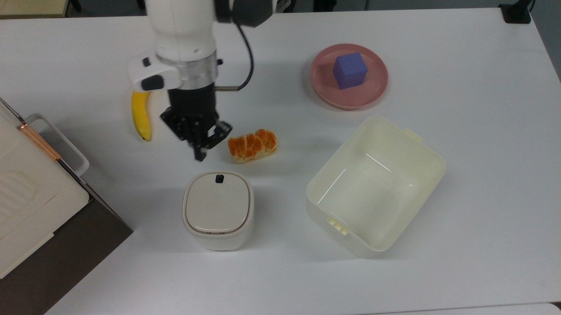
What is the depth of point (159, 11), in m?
0.481
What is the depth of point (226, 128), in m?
0.648
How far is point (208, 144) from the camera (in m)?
0.669
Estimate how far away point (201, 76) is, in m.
0.554
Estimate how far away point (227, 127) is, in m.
0.649
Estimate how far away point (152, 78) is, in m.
0.536
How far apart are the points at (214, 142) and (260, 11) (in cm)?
22.4
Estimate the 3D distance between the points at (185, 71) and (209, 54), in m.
0.041
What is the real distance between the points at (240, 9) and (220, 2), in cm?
2.9
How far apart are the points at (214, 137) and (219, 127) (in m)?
0.022
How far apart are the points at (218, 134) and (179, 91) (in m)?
0.100
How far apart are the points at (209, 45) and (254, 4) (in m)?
0.090
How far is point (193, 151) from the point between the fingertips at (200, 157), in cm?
2.8
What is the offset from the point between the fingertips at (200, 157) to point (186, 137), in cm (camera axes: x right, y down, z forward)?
-1.4, -3.5, -4.5
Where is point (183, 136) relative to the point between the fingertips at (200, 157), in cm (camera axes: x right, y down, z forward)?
-2.1, -3.7, -4.1
